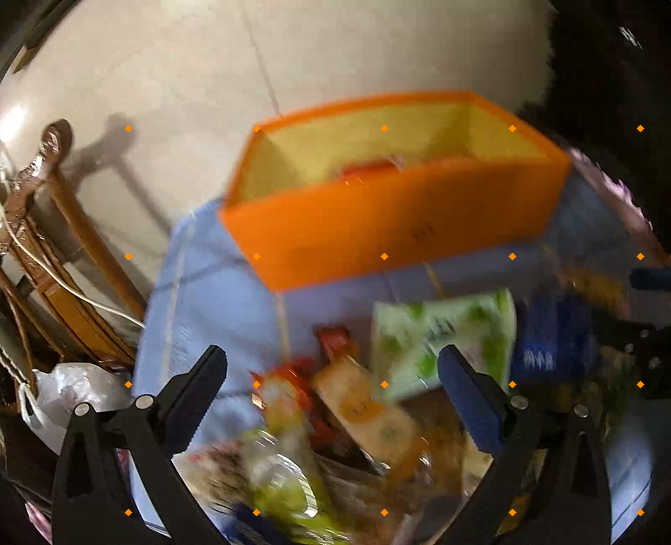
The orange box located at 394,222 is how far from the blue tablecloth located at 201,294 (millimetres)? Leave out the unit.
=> 240
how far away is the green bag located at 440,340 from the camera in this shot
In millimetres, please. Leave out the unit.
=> 160
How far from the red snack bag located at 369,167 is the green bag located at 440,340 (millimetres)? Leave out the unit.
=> 279
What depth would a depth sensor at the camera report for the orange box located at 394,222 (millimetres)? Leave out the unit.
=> 199
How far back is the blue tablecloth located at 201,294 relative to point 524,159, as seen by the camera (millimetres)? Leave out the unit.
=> 142
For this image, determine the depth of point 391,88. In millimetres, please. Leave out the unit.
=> 303
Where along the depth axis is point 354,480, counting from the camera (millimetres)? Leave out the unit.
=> 127
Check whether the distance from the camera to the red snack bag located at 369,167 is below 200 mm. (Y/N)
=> N
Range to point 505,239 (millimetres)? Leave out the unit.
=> 229
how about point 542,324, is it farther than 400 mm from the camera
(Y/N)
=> N
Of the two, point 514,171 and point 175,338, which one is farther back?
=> point 175,338
